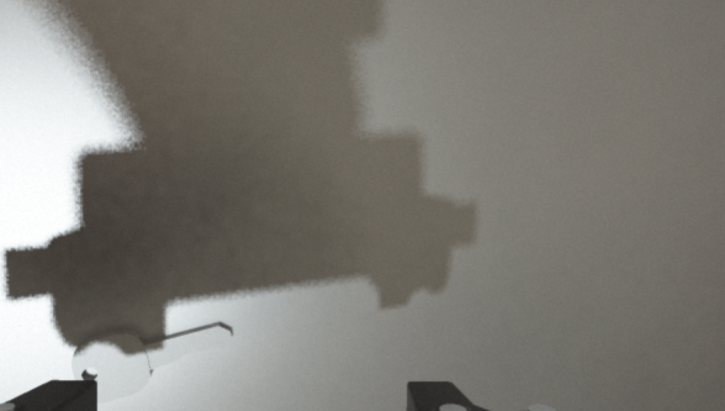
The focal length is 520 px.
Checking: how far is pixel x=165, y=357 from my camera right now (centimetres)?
15.5 centimetres.
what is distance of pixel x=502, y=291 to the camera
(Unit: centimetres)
19.6 centimetres.
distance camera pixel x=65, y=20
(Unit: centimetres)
13.6 centimetres.
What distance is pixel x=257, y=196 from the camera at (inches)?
6.3 inches.
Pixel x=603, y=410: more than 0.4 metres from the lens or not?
No.
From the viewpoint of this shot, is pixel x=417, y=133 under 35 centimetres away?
Yes.
